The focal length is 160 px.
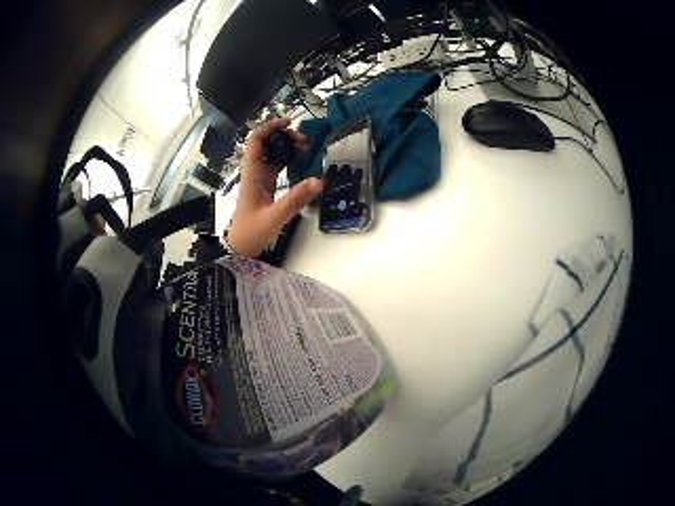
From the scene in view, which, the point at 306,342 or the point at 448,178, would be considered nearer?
the point at 306,342

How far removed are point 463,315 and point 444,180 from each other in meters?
0.115

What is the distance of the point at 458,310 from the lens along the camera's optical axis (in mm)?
94

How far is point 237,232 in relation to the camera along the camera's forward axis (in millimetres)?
155

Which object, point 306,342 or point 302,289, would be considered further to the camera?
point 302,289

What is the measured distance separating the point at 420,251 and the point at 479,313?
66 millimetres

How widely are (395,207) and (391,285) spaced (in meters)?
0.072

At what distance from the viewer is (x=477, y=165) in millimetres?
107

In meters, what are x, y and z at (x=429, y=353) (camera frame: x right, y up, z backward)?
(0.066, -0.083, -0.096)

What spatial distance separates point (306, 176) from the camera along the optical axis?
0.709 ft

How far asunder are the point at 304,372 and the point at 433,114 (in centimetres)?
27.1

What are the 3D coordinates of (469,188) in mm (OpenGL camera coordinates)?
(109, 48, -109)

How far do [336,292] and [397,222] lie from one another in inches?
3.31

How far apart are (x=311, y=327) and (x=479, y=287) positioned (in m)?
0.119

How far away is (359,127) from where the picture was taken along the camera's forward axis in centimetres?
16.6

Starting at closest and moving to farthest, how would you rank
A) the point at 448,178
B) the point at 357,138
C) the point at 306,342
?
the point at 306,342, the point at 448,178, the point at 357,138

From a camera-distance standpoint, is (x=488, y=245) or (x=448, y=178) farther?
(x=448, y=178)

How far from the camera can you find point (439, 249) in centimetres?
11.4

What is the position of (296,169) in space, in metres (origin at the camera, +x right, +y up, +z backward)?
(-0.069, 0.110, -0.219)

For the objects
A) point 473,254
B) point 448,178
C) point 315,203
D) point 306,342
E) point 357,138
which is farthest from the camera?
point 315,203

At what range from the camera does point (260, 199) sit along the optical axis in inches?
6.28

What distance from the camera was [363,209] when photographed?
5.80 inches

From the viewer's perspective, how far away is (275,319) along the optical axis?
76 millimetres
